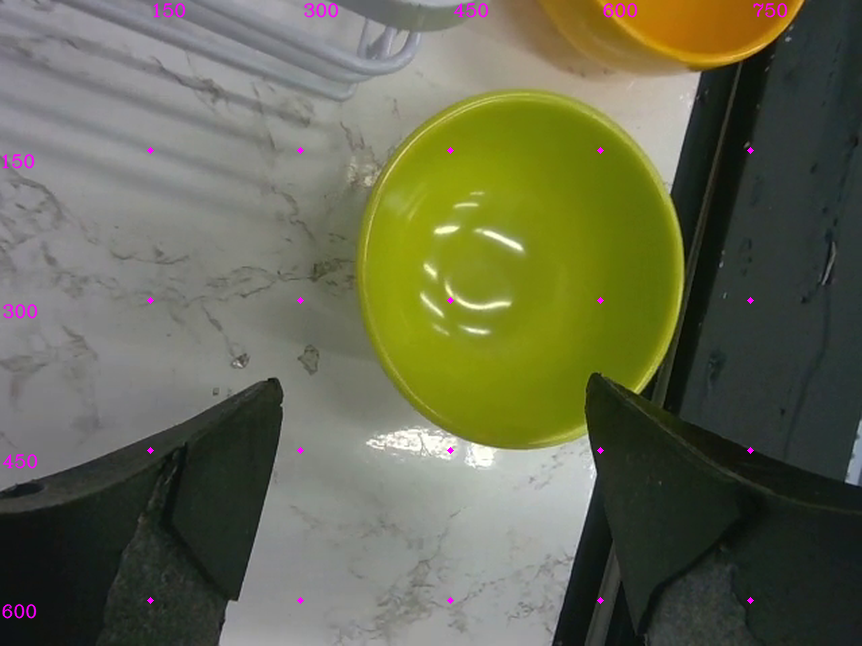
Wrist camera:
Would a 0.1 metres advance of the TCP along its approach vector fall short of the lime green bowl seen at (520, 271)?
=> no
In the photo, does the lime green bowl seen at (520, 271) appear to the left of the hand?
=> no
